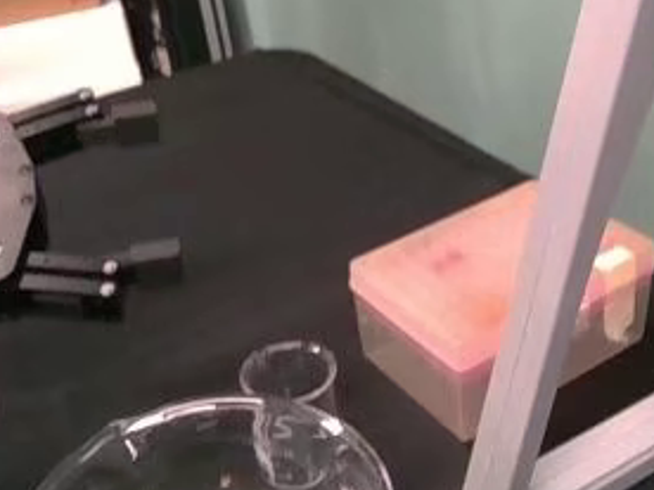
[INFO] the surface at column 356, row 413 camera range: 42 cm
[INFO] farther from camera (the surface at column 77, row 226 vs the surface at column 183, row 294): the surface at column 77, row 226
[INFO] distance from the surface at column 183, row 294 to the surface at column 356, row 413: 14 cm
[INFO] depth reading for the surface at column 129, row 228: 58 cm
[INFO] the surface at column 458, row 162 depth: 60 cm
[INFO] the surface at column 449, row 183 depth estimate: 58 cm
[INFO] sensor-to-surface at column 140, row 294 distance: 52 cm
